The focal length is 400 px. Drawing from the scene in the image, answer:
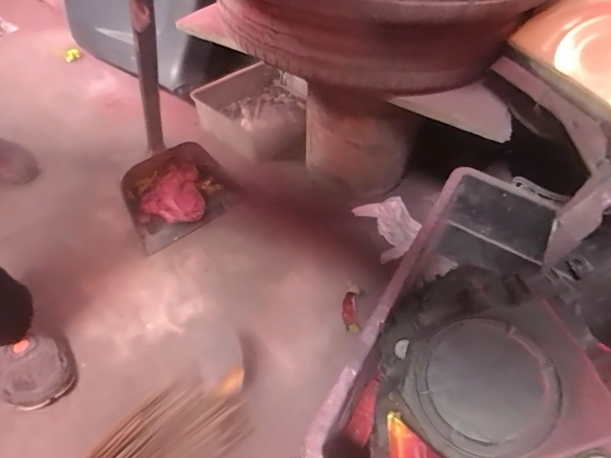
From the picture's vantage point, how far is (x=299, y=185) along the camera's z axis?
1012 millimetres

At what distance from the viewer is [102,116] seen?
4.020 ft

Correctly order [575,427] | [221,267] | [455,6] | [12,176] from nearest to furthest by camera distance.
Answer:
[575,427] < [455,6] < [221,267] < [12,176]

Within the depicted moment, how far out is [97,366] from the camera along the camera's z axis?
0.71 metres

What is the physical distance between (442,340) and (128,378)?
1.805 ft

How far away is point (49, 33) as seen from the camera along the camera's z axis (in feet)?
4.53

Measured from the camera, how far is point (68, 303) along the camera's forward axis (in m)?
0.81

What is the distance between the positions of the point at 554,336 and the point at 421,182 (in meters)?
0.70

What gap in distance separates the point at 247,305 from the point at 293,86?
74.2 cm

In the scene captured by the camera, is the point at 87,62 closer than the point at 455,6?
No

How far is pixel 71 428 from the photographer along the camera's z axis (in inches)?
25.07

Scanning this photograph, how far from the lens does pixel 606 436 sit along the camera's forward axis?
326mm

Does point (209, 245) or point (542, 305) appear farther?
point (209, 245)

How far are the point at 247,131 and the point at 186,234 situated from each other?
322 millimetres

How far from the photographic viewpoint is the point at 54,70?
1.28 meters

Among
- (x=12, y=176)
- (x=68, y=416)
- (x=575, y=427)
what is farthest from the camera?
(x=12, y=176)

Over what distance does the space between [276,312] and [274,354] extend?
0.09m

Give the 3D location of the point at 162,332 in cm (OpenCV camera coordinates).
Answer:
(-26.3, 19.0, 73.9)

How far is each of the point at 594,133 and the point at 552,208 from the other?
196 mm

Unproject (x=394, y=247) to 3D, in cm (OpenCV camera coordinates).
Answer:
(19.9, 4.1, 90.1)

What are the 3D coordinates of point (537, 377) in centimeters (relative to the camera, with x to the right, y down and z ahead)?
(18.9, 12.1, 32.9)

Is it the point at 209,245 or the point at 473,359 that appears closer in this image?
the point at 473,359

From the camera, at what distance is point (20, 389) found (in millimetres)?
630
